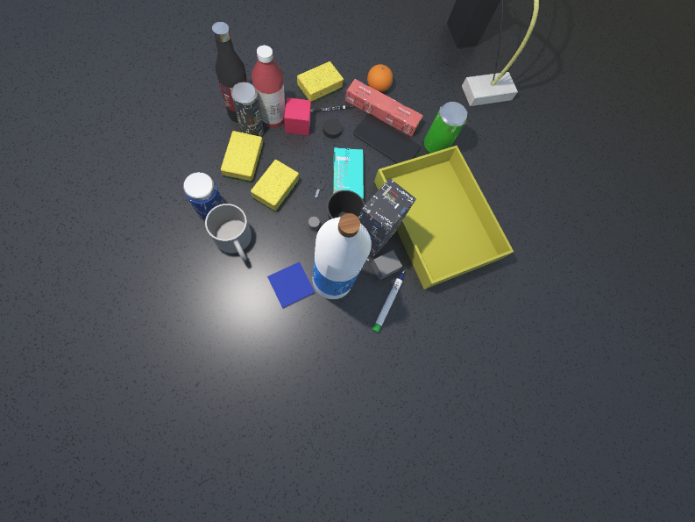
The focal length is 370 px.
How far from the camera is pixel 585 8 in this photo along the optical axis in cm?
115.5

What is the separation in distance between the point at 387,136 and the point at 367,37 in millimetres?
322

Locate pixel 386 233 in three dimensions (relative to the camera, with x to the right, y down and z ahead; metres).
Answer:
(0.073, -0.051, 0.686)

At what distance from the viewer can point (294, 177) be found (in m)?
0.83

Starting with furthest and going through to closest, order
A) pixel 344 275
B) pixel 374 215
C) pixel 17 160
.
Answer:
1. pixel 17 160
2. pixel 374 215
3. pixel 344 275

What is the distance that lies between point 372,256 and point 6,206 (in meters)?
0.77

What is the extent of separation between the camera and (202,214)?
0.78m

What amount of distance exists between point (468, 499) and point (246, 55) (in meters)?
1.12

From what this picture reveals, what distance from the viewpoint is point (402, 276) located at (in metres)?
0.82

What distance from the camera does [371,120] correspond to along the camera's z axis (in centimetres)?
93.2

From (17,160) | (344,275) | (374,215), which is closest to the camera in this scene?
(344,275)

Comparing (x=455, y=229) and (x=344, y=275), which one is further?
(x=455, y=229)

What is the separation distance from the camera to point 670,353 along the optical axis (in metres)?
0.85

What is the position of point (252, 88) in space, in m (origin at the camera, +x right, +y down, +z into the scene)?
(-0.196, -0.357, 0.771)

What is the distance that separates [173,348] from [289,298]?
0.24m

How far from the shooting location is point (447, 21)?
107.2 centimetres

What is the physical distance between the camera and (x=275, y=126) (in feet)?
2.95

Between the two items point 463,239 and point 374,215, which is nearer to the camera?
point 374,215

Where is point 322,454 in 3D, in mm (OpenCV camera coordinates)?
(-46, 365, 706)

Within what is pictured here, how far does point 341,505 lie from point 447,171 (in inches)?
29.74

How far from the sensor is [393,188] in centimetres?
69.7

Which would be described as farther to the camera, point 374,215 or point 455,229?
point 455,229

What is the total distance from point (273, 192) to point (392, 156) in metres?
0.31
